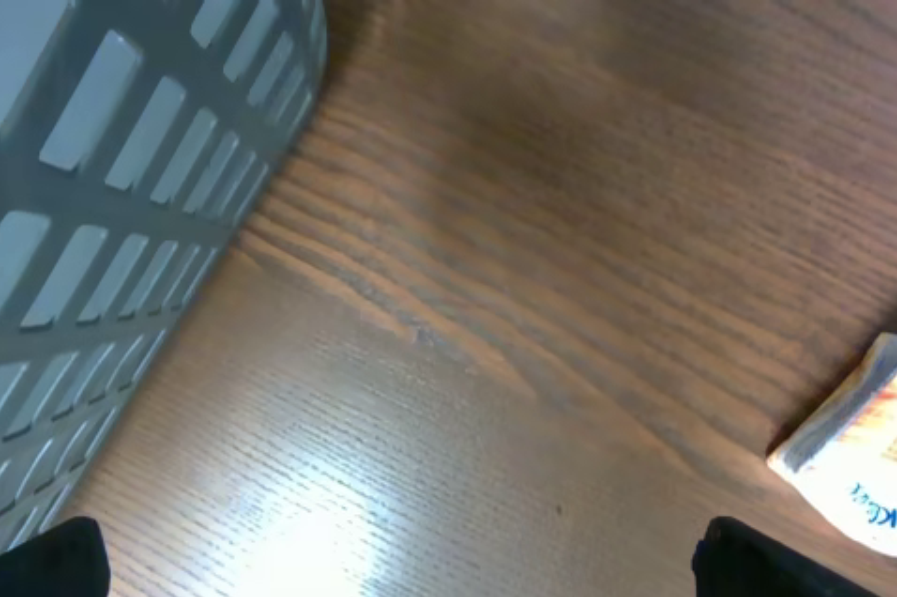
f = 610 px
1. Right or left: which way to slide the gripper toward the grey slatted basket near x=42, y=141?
I'm going with left.
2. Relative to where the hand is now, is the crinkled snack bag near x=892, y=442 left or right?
Right, as far as I can tell.
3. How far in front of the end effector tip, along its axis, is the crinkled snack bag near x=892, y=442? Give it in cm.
12.0 centimeters ahead.
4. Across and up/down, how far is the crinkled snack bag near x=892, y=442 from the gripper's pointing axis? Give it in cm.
Go 19.0 centimeters right and 6.5 centimeters down.
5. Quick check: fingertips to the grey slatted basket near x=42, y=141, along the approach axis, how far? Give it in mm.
49 millimeters or so.
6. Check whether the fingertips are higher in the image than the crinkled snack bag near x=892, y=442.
No.
